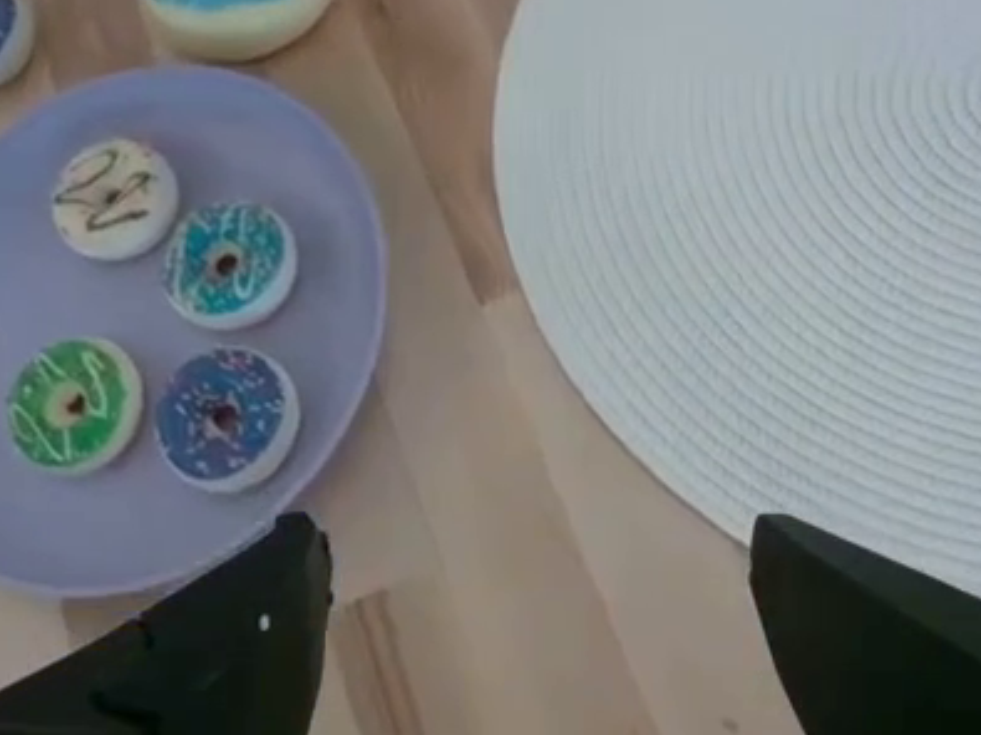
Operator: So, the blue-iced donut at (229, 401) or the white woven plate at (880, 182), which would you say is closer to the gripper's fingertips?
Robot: The blue-iced donut.
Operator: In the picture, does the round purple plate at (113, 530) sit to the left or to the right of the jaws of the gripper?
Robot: Left.
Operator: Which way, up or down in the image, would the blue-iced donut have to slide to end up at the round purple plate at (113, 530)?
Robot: Down.
